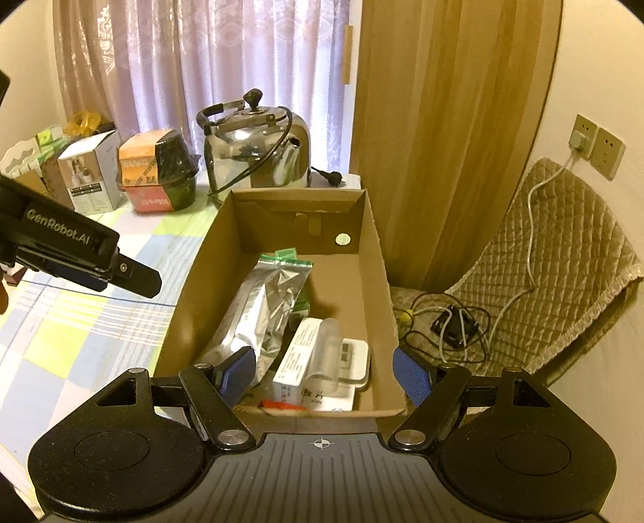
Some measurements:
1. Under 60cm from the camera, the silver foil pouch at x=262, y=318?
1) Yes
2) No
1
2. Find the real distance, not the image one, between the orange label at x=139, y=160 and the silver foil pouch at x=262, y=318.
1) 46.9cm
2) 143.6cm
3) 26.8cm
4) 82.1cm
1
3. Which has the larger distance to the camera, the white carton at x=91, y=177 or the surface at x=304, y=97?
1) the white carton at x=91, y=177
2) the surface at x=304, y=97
2
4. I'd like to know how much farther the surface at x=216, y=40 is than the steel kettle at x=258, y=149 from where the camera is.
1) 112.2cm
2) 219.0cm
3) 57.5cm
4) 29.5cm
3
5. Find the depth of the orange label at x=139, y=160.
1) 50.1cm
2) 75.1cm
1
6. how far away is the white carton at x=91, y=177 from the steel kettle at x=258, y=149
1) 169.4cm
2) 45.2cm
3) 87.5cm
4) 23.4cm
2
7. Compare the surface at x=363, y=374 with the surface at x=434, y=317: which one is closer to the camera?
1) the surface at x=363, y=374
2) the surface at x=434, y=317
1
